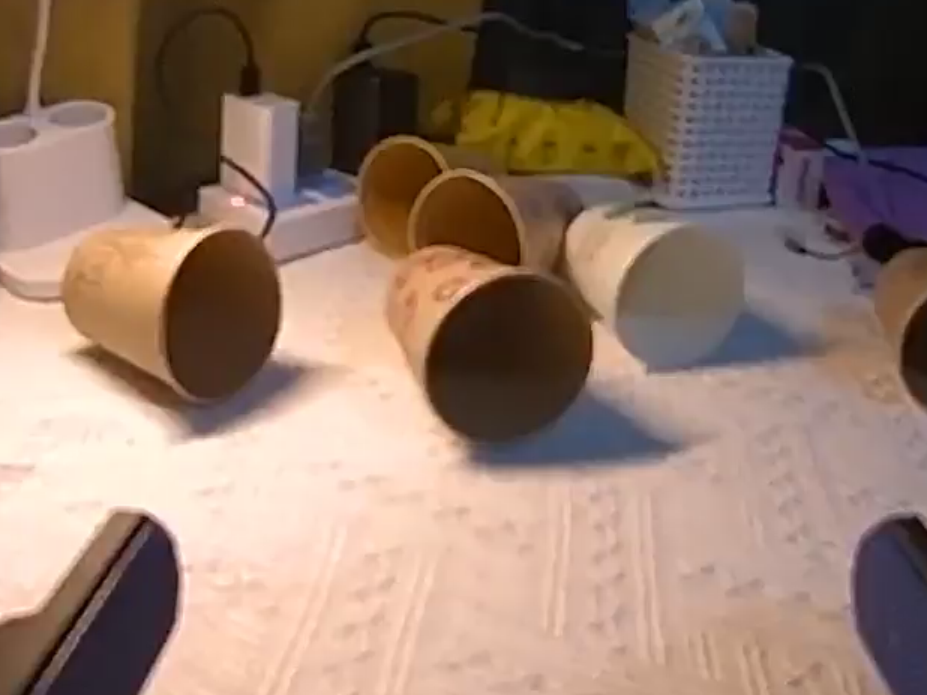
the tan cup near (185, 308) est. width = 6.2 cm
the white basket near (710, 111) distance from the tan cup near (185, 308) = 40.4 cm
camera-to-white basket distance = 62.8 cm
